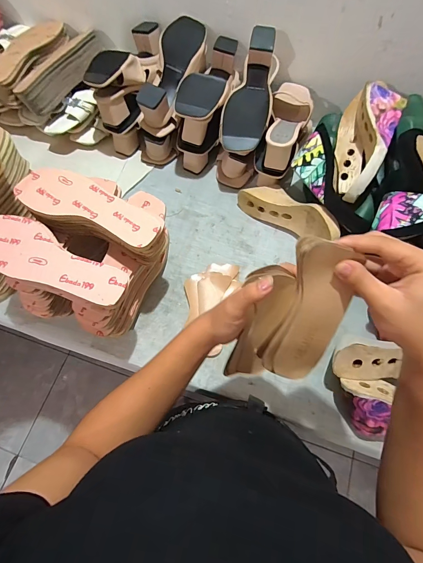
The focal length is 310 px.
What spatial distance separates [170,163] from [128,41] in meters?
0.326

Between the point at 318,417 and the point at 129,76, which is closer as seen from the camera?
the point at 318,417

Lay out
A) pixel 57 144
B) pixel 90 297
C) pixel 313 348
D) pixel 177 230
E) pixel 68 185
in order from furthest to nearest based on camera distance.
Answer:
pixel 57 144 > pixel 177 230 > pixel 68 185 > pixel 90 297 > pixel 313 348

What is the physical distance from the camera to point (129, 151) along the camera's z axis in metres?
0.734

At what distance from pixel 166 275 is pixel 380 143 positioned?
1.510 feet

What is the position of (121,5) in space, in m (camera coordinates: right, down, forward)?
(-0.213, -0.657, 0.725)

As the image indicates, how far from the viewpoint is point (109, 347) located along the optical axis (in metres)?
0.573

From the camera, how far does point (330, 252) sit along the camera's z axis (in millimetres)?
252

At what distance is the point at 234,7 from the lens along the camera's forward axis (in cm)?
67.1

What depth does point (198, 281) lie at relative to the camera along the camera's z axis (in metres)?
0.599

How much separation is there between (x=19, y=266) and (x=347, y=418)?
1.847ft

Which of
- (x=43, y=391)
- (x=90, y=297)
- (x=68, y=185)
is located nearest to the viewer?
(x=90, y=297)

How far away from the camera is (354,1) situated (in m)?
0.553

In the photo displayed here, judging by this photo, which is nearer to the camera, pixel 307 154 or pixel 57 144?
pixel 307 154

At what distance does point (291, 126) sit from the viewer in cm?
60.0

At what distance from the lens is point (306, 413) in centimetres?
52.3

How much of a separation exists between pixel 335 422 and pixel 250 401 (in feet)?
0.644

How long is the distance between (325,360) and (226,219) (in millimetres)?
354

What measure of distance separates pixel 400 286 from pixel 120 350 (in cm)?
47.4

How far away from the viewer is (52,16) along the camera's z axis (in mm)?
767

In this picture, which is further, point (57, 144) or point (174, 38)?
point (57, 144)

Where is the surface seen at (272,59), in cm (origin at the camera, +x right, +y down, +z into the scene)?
(13.2, -47.8, 65.5)

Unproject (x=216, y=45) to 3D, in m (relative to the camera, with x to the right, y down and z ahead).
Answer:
(0.011, -0.500, 0.647)
